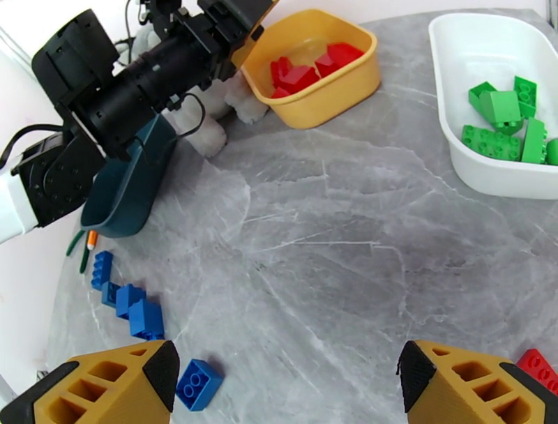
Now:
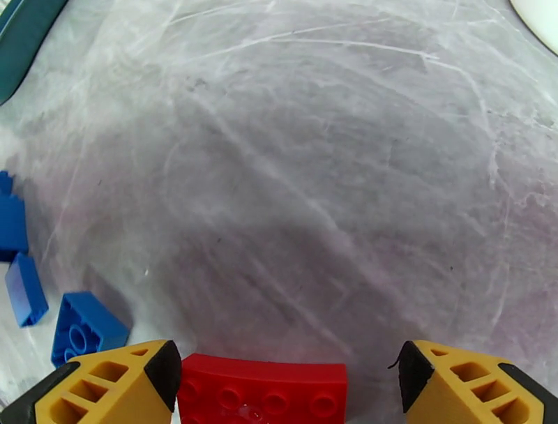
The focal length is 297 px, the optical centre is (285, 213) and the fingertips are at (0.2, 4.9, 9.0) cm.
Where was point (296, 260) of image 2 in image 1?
[299, 351]
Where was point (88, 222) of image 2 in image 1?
[205, 328]
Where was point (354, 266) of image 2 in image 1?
[323, 354]
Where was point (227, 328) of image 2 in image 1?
[269, 379]
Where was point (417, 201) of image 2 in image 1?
[354, 326]
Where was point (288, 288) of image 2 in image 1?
[295, 362]
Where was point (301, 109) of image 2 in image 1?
[306, 284]
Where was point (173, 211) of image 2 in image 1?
[249, 328]
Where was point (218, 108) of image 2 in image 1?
[270, 281]
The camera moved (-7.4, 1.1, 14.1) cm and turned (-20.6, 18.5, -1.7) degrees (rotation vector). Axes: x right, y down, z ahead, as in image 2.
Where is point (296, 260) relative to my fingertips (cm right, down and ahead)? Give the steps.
Same point in image 1: (299, 351)
Lens distortion: small
Without the rotation = (299, 351) rotated by (20.6, -18.5, 1.7) degrees = (201, 236)
Disparity in x = 201 - 296 = -95 px
Pixels from centre = 201 - 285 = -84 px
Depth = (focal length * move right - pixels from centre * move ahead) / disparity = (297 * (-7.4) - (-84) * 14.1) / (-95) = (-2197.8 - (-1184.4)) / (-95) = -1013.4 / (-95) = 10.7 cm
Right of the camera = (x - centre x) * depth / focal length = (296 - 285) * 10.7 / 297 = 0.4 cm
Down from the camera = (y - centre y) * depth / focal length = (260 - 213) * 10.7 / 297 = 1.7 cm
From the fingertips = (right, down, depth) - fingertips = (0.4, 1.7, 10.7) - (0.2, 4.9, 9.0) = (0.2, -3.2, 1.7) cm
Between the fingers? no
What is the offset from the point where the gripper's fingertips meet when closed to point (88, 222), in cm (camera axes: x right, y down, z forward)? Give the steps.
Same point in image 1: (205, 328)
Lens distortion: small
Without the rotation = (205, 328) rotated by (20.6, -18.5, 1.7) degrees = (96, 219)
Disparity in x = 96 - 88 = 8 px, too small to triangulate
Depth by eye ≈ 12.8 cm
Right of the camera ≈ -10.3 cm
Down from the camera ≈ 0.4 cm
From the fingertips = (right, down, depth) - fingertips = (-10.3, 0.4, 12.8) - (0.2, 4.9, 9.0) = (-10.5, -4.5, 3.8) cm
Between the fingers? no
